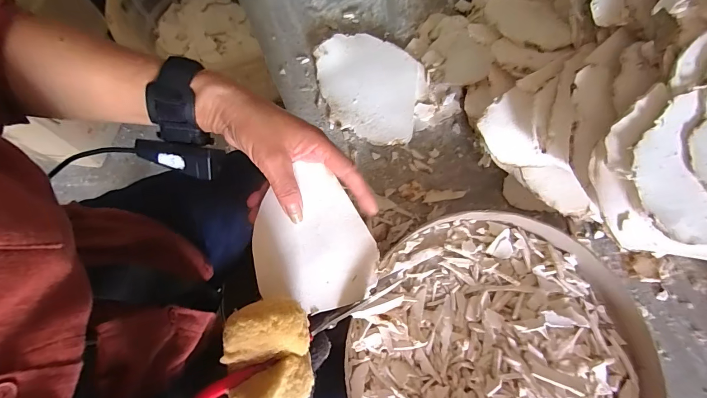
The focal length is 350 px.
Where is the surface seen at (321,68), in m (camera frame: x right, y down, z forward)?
(-0.043, -0.175, 0.470)

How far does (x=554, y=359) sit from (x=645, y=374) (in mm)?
104

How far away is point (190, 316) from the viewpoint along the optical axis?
0.362m

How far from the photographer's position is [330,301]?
0.982 ft

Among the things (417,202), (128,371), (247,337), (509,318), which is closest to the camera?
(247,337)

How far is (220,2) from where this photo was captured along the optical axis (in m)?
1.086

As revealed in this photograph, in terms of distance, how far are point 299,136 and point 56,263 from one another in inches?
7.11

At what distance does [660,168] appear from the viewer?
269 millimetres

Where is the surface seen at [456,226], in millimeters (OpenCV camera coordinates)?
(120, 32, 409)

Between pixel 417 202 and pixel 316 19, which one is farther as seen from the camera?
pixel 316 19

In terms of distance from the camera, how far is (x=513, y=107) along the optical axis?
15.02 inches

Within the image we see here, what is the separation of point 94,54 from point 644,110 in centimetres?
43.3

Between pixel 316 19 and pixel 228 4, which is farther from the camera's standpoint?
pixel 228 4

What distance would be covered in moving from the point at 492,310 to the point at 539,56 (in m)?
0.279

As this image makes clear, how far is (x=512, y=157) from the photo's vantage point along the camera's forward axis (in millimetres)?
386

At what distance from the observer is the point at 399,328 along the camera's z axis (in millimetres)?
359

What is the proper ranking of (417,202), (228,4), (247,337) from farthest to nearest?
(228,4)
(417,202)
(247,337)

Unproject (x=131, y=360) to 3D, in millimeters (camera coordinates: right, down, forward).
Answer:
(-179, 131, 284)

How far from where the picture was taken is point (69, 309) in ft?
0.675

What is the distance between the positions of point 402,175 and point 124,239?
31.0 centimetres

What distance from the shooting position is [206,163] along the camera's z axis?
31.3 centimetres

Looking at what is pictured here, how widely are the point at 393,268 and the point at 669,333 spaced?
1.054 ft

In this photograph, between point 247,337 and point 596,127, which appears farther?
point 596,127
